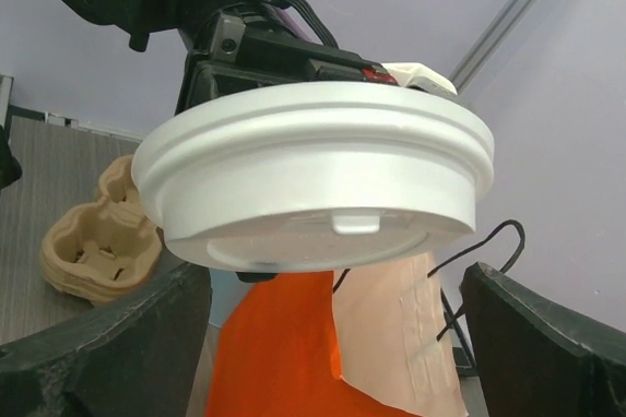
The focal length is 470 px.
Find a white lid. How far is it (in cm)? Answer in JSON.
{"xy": [310, 176], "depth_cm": 9.1}
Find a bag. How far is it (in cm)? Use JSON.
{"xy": [335, 390], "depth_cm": 29.5}
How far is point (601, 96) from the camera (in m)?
0.737
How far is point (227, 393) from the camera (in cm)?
46.4
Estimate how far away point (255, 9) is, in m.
0.246
